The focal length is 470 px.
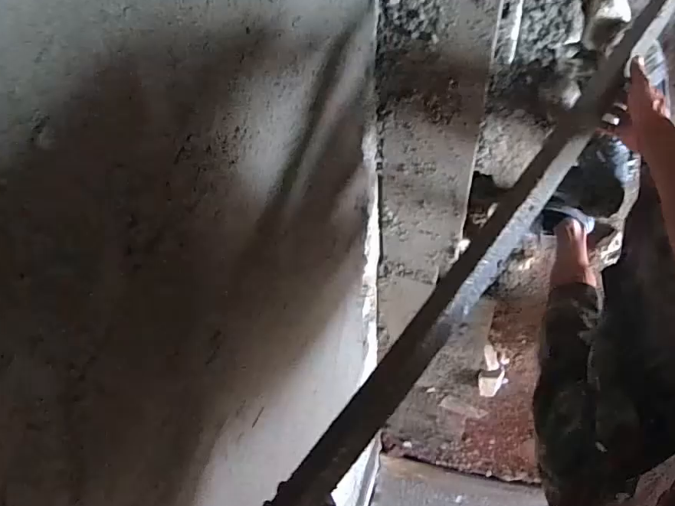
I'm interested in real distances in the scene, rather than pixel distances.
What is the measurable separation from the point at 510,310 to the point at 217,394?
1.135 m

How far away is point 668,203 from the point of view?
378mm

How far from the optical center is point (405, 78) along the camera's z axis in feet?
3.068

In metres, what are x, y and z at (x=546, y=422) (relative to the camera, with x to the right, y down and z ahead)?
(0.282, 0.253, 0.601)

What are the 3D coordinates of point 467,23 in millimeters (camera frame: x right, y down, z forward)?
(222, -425, 774)

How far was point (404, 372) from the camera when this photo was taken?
44.5cm

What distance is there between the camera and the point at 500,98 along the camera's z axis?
0.968 meters

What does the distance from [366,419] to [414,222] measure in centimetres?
88.7

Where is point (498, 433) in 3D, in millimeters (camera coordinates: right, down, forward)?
(660, 818, 1905)

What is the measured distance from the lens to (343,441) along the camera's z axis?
437 millimetres

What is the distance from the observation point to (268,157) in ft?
1.777

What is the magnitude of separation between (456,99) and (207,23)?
27.27 inches

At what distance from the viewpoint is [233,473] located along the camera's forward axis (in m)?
0.611

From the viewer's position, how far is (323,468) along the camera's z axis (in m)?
0.435

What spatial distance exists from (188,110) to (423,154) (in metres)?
0.790

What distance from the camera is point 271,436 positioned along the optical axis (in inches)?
29.57

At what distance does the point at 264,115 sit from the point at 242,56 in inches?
3.56
